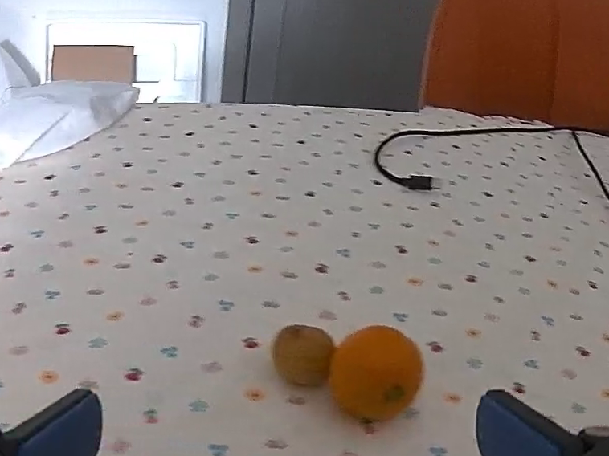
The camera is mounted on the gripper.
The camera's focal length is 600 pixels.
- Is the orange seen at (x=378, y=368) too wide for gripper fingers that max out at 8.9cm? Yes or no?
- no
- What 3D move in camera directions (left/right, up/down, forward/back) takes the orange seen at (x=378, y=368) to the position of the small yellow fruit seen at (x=301, y=349)?
- 3.0cm left / 0.4cm up / 2.1cm forward
